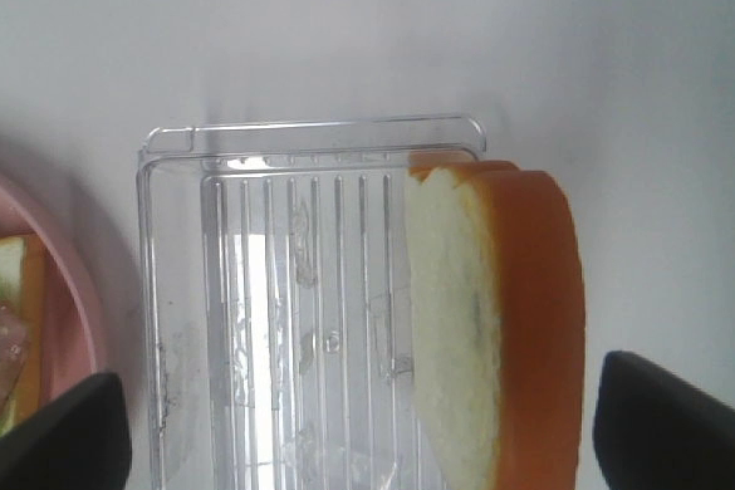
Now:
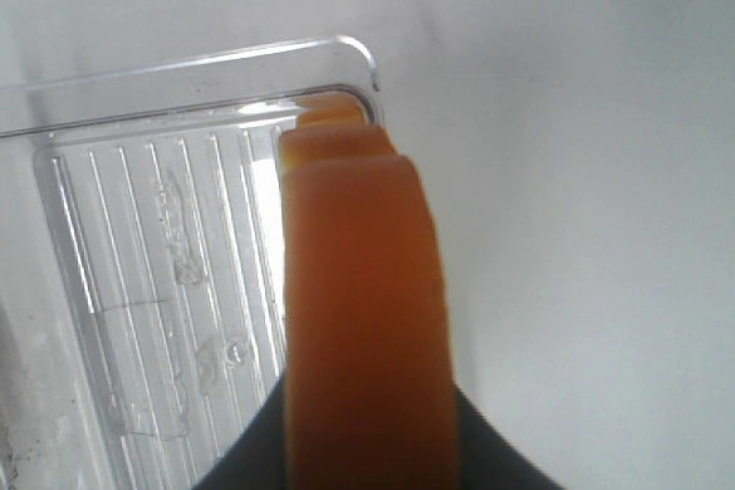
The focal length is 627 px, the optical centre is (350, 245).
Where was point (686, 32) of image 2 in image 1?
[680, 139]
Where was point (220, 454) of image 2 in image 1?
[302, 426]
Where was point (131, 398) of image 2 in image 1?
[239, 374]
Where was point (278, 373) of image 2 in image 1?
[362, 360]
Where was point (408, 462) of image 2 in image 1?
moved
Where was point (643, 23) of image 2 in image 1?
[651, 130]
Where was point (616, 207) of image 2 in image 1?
[627, 253]
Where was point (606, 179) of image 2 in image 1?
[621, 232]
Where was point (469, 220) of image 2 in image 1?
hidden
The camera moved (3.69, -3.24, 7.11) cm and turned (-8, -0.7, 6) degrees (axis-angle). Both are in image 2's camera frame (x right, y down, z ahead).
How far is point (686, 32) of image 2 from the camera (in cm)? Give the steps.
Match in image 1: (680, 139)
Lens distortion: small
Without the rotation = (680, 139) rotated by (8, 0.7, -6) degrees = (685, 9)
Shift in y = 9 - 32 = -23 px
Pixels from centre = 9 - 245 = -236 px
Depth = (focal length * move down - pixels from centre * move ahead) / shift = (627 * (-3.24) - (-236) * 7.11) / (-23) = (-2031.48 - (-1677.96)) / (-23) = -353.52 / (-23) = 15.4 cm
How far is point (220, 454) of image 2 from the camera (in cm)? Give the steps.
Match in image 1: (302, 426)
Lens distortion: small
Without the rotation = (302, 426) rotated by (8, 0.7, -6) degrees = (325, 338)
Shift in y = 338 - 454 = -116 px
Pixels from centre = 338 - 245 = 93 px
Depth = (focal length * move down - pixels from centre * move ahead) / shift = (627 * (-3.24) - 93 * 7.11) / (-116) = (-2031.48 - 661.23) / (-116) = -2692.71 / (-116) = 23.2 cm
